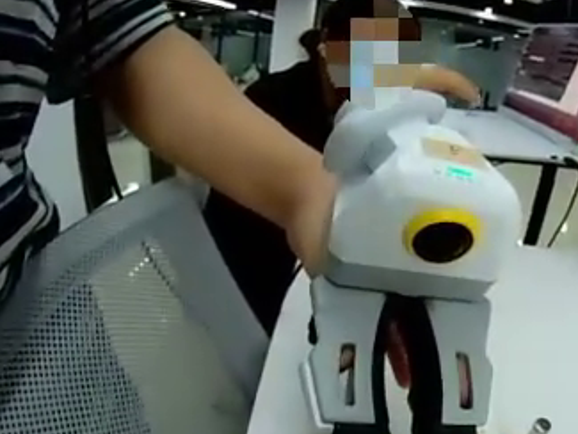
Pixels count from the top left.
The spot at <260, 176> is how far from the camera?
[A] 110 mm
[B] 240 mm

B

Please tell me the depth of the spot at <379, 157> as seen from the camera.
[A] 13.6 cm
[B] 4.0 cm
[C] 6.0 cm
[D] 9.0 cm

A

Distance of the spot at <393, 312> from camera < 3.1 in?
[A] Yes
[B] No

B

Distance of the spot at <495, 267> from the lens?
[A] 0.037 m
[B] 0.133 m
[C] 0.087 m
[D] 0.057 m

B

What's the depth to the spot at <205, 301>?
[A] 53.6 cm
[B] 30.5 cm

B

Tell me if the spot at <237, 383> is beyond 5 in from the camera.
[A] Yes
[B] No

A

